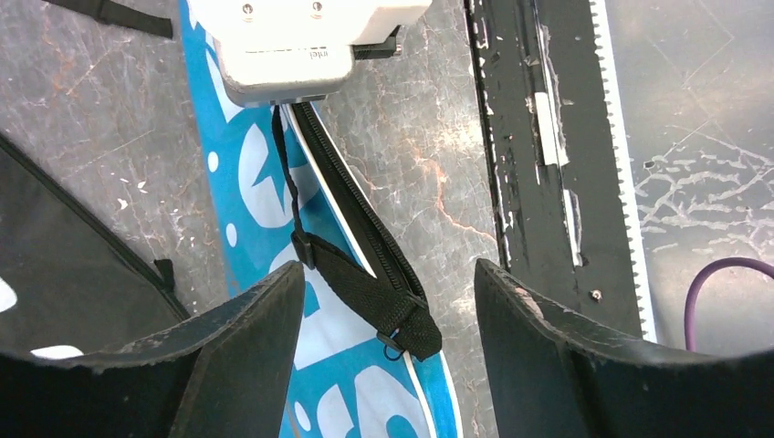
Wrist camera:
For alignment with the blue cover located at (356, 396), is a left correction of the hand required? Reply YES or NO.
YES

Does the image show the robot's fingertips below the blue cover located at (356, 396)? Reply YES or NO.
NO.

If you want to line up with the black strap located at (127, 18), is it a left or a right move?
From what I can see, left.

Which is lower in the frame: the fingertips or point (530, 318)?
Point (530, 318) is lower in the frame.

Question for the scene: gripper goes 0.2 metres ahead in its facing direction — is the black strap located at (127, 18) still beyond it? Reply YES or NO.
YES

